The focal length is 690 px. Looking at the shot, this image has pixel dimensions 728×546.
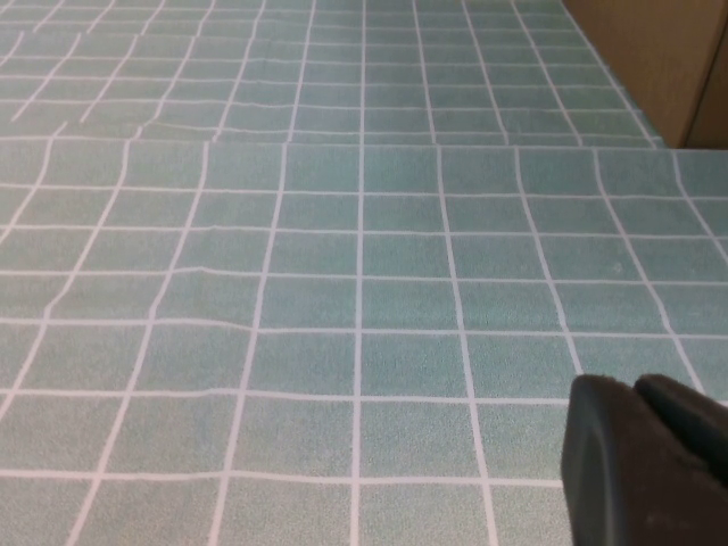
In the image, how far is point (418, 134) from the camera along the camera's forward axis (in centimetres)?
47.4

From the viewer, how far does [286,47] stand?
0.593 metres

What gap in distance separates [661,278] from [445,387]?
14.1 centimetres

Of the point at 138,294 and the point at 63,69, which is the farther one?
the point at 63,69

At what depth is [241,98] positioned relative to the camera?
51.3cm

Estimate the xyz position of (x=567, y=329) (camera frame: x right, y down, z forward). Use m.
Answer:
(0.100, 0.022, 0.328)

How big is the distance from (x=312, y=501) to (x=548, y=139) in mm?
315

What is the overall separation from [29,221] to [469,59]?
36.6cm

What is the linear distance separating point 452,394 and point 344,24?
44.7 cm

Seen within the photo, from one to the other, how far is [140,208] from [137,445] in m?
0.171

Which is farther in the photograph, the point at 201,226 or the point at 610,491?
the point at 201,226

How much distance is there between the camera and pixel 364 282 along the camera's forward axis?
35.2cm

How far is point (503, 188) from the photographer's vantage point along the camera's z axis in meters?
0.421

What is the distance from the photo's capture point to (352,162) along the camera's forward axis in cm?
44.1

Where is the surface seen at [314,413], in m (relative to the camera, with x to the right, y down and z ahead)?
(-0.018, 0.055, 0.286)

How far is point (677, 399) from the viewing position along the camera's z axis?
10.4 cm

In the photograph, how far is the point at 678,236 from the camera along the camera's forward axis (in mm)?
386

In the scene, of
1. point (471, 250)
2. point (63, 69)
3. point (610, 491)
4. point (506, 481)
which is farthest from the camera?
point (63, 69)

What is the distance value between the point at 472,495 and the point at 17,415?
184 millimetres

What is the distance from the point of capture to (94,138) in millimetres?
457

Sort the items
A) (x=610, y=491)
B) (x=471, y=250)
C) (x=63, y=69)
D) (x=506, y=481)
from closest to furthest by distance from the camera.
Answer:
(x=610, y=491) → (x=506, y=481) → (x=471, y=250) → (x=63, y=69)

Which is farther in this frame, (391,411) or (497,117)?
(497,117)

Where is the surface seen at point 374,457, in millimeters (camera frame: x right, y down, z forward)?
(7, 69, 270)
